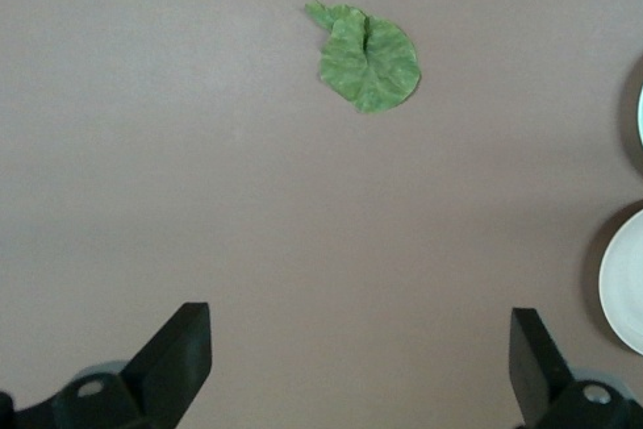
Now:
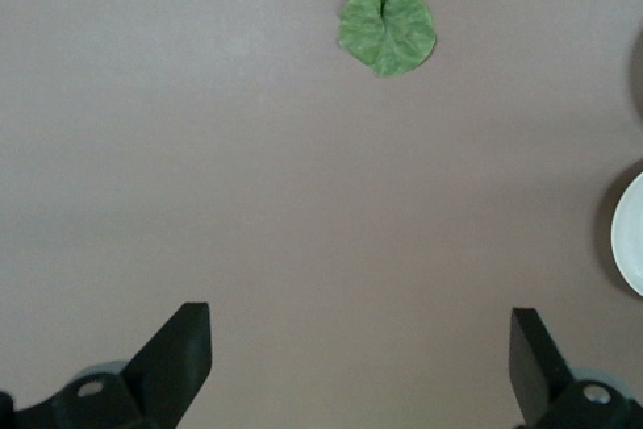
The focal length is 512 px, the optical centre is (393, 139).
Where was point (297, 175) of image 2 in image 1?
[273, 212]
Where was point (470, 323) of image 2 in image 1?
[450, 372]
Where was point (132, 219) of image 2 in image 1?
[97, 254]
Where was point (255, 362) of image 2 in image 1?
[223, 410]
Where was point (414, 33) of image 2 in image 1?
[398, 69]
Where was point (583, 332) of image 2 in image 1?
hidden
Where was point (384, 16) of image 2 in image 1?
[367, 51]
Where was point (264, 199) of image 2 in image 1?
[238, 236]
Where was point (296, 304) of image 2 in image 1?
[268, 348]
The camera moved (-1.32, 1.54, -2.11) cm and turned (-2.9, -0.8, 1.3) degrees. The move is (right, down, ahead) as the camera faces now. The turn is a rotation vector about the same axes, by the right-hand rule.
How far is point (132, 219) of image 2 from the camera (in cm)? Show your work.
Match in image 1: (97, 254)
Lens distortion: small
Without the rotation = (97, 254) rotated by (2.9, 0.8, -1.3) degrees = (112, 233)
Disparity in x = 112 − 132 = -20 px
Pixels from centre = 112 − 393 = -281 px
Depth = (focal length × move right − pixels from centre × move ahead) / disparity = (512 × (-1.32) − (-281) × (-2.11)) / (-20) = (-675.84 − 592.91) / (-20) = -1268.75 / (-20) = 63.4 cm
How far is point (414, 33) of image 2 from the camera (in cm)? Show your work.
Match in image 1: (398, 69)
Lens distortion: small
Without the rotation = (398, 69) rotated by (2.9, 0.8, -1.3) degrees = (403, 42)
Disparity in x = 403 − 414 = -11 px
Pixels from centre = 403 − 393 = 10 px
Depth = (focal length × move right − pixels from centre × move ahead) / disparity = (512 × (-1.32) − 10 × (-2.11)) / (-11) = (-675.84 − (-21.1)) / (-11) = -654.74 / (-11) = 59.5 cm
